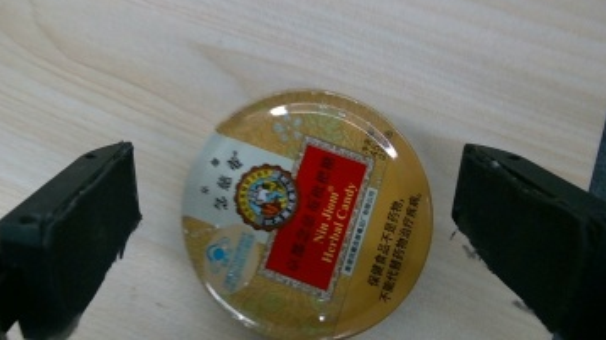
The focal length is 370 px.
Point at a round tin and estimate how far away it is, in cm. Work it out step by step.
Position in the image: (307, 217)
Edge pixels: (183, 213), (430, 213)
Apparent span = 430 - 183 = 247 px
True span ~ 6.9 cm
Distance from the camera = focal length * true span / apparent span = 370 * 6.9 / 247 = 10.3 cm
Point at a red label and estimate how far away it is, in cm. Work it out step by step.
Position in the image: (307, 242)
Edge pixels: (296, 278), (339, 156)
Apparent span = sqrt((339 - 296)**2 + (278 - 156)**2) = 129 px
True span ~ 3.6 cm
Distance from the camera = focal length * true span / apparent span = 370 * 3.6 / 129 = 10.3 cm
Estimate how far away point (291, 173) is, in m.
0.10
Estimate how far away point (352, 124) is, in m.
0.11
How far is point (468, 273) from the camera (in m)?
0.12
